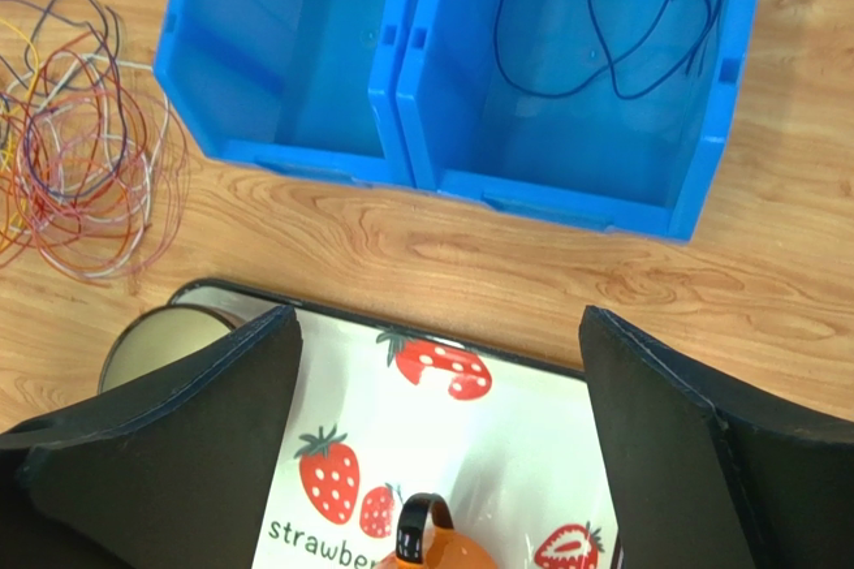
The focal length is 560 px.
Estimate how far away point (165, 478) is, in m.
0.08
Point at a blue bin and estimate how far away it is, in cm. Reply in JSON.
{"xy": [577, 139], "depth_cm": 35.7}
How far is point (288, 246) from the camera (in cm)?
41.5
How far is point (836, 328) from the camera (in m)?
0.31
